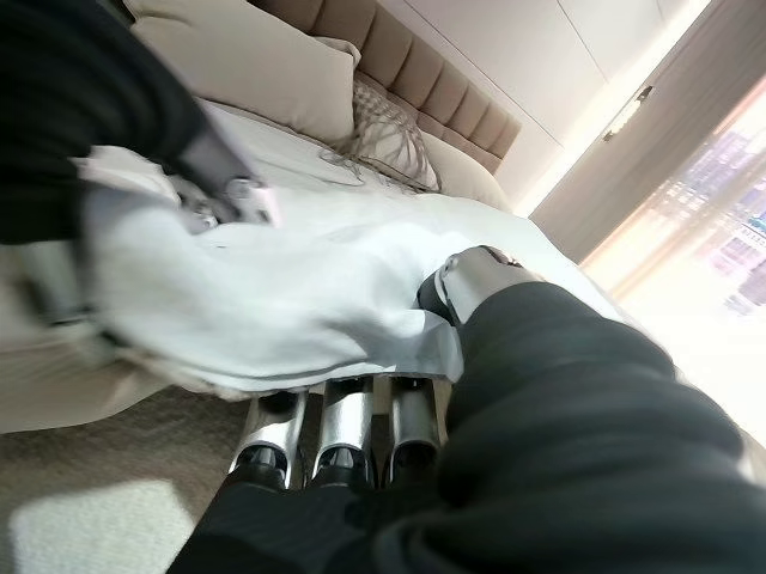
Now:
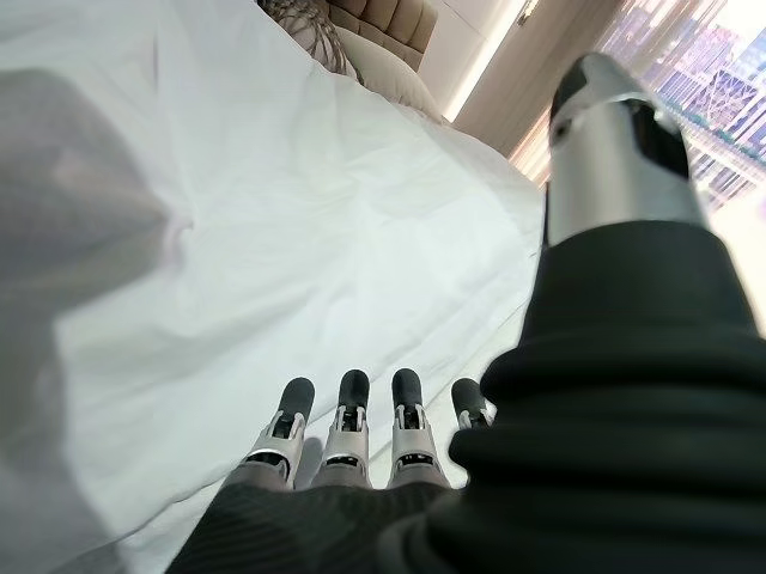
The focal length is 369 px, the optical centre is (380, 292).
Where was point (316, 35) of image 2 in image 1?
[403, 140]
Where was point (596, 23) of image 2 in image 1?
[690, 144]
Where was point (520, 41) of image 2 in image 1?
[603, 154]
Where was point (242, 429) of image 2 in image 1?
out of view
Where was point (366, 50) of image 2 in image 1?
[449, 156]
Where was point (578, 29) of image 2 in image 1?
[669, 148]
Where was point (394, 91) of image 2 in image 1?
[471, 193]
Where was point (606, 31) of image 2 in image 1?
[695, 152]
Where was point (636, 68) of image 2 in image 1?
[731, 192]
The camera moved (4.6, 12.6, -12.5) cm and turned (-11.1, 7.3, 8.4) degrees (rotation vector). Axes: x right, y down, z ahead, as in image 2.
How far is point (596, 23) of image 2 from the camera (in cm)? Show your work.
In image 1: (690, 144)
Lens distortion: small
Corrected for the turn = (690, 144) rotated by (11.1, -7.3, -8.4) degrees = (616, 29)
Parallax in x = 616 - 596 = 20 px
Pixels from centre = 616 - 380 = 236 px
Depth = (focal length · move right - pixels from centre · move ahead) / parallax = (369 · 4.6 - 236 · (-12.5)) / 20 = (1697.4 - (-2950)) / 20 = 4647.4 / 20 = 232.4 cm
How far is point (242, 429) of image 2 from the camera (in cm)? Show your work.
In image 1: out of view, so can't triangulate
Depth by eye ≈ 30.3 cm
